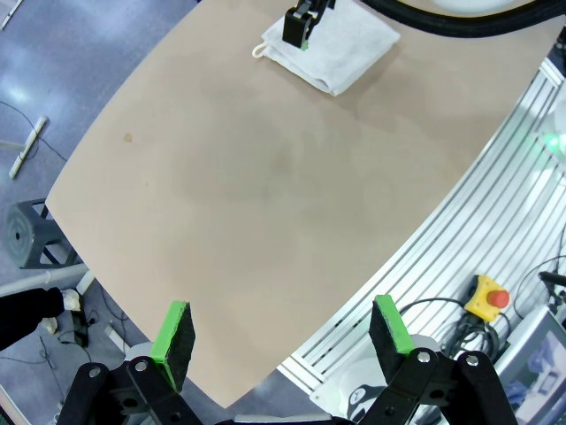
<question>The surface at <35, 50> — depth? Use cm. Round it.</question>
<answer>160</answer>
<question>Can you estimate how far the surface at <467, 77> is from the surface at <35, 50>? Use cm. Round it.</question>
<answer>260</answer>
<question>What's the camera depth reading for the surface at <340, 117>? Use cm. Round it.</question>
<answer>51</answer>
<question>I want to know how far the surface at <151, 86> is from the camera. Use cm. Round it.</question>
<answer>55</answer>
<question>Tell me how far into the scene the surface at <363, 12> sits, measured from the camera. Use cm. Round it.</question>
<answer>50</answer>
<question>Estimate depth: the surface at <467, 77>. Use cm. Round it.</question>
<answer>48</answer>
